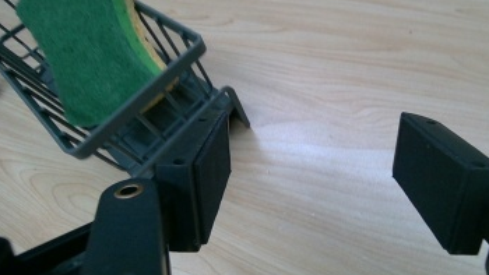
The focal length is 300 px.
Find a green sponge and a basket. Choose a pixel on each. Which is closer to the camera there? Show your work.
Green sponge: at (74, 9), depth: about 18.4 cm
Basket: at (132, 140), depth: about 21.3 cm
Depths: 18.4 < 21.3
Answer: green sponge
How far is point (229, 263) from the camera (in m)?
0.21
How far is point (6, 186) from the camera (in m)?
0.27
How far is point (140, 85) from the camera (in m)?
0.18
